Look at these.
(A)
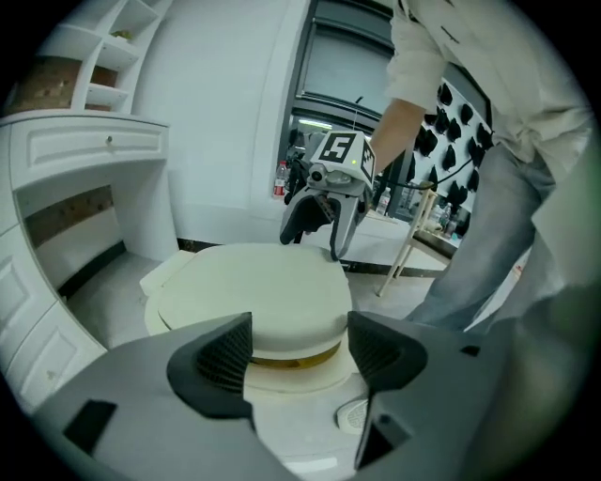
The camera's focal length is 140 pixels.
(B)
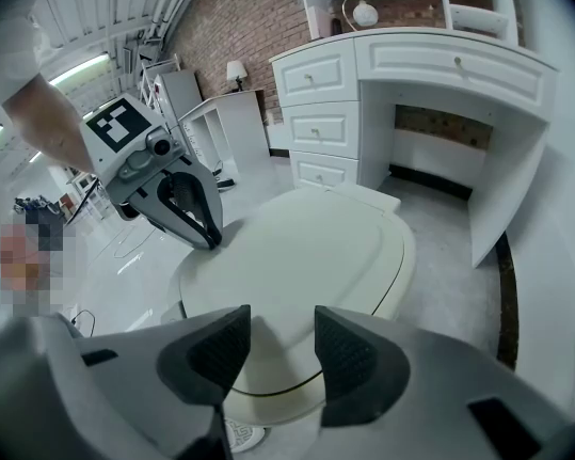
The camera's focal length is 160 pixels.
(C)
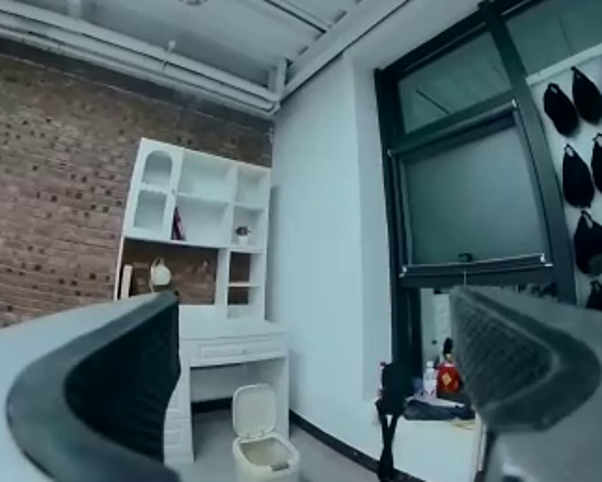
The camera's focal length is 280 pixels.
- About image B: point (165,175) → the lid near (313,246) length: 18 centimetres
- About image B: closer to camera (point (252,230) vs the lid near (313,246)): the lid near (313,246)
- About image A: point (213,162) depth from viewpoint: 61 centimetres
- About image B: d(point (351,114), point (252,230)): 58 centimetres
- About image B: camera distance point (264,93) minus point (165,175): 119 centimetres
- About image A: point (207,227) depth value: 77 centimetres
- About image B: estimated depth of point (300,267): 14 centimetres
